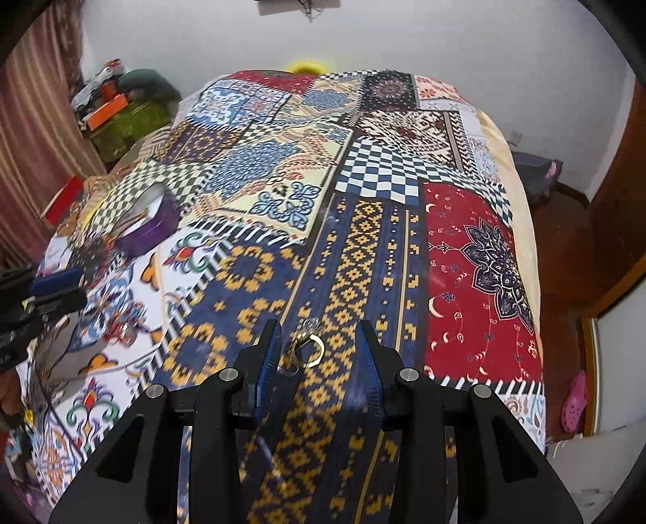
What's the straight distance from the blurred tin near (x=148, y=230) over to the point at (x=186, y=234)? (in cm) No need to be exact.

7

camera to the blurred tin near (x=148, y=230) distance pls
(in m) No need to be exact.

0.22

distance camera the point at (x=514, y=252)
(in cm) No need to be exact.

24

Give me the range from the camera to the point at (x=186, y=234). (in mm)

202

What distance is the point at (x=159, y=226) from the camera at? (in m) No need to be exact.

0.23

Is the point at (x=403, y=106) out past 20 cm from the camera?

yes

